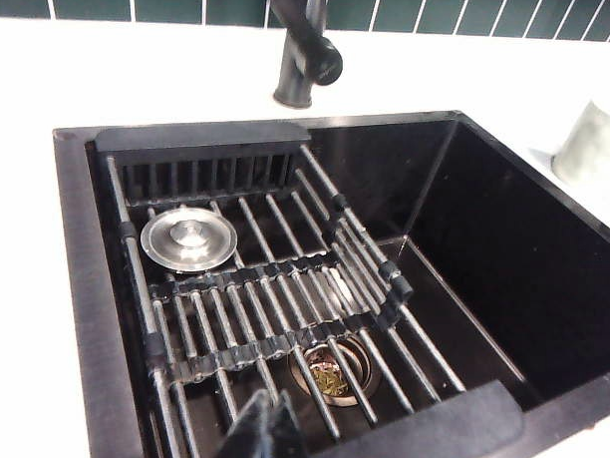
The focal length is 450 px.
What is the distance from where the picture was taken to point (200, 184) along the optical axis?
1.558ft

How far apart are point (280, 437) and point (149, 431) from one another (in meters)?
0.206

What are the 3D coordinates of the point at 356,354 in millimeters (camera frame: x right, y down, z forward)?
(64, 156, 561)

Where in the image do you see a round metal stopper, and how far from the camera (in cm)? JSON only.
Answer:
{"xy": [188, 239], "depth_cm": 41.7}

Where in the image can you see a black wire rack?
(278,289)

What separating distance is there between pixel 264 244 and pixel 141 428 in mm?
232

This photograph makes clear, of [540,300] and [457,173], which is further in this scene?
[457,173]

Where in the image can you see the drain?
(332, 368)

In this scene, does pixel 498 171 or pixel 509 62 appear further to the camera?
pixel 509 62

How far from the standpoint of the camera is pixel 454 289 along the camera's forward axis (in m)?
0.641

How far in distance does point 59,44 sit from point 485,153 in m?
0.498

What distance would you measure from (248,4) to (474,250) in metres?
0.417

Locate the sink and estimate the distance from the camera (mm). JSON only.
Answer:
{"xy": [77, 289], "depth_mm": 294}

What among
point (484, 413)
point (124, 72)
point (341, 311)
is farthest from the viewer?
point (124, 72)

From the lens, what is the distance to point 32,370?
0.825 feet

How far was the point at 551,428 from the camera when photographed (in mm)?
278

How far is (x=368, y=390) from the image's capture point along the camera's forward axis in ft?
1.710

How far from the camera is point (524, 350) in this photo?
21.72 inches

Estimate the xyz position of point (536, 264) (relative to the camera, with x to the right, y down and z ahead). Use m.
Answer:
(0.268, 0.042, 0.520)

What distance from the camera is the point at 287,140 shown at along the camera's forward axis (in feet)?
1.558

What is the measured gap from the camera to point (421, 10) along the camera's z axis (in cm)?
63.5
